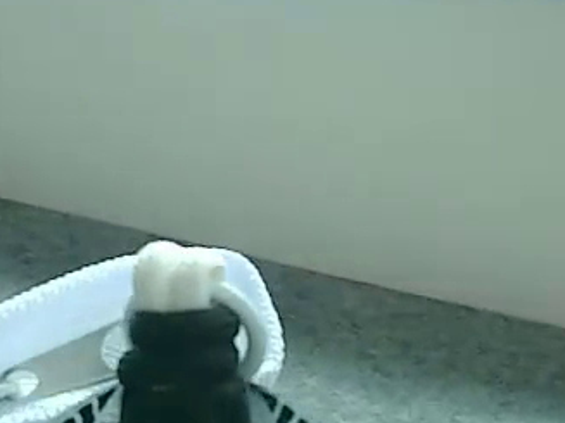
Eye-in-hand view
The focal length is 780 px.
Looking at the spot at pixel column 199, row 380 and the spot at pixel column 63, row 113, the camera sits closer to the spot at pixel column 199, row 380.
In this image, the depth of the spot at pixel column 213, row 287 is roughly 123 millimeters.
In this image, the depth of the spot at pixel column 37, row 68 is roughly 517 millimeters.
